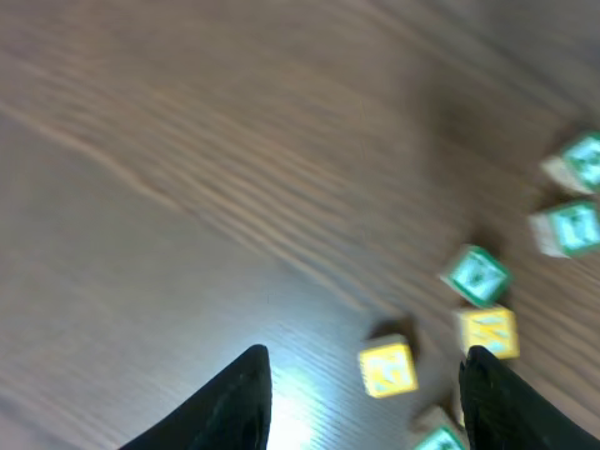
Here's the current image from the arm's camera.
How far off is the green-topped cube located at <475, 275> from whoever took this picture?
The green-topped cube located at <475, 275> appears at a camera distance of 26.4 centimeters.
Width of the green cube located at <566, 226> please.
The true width of the green cube located at <566, 226> is 4.3 centimeters.
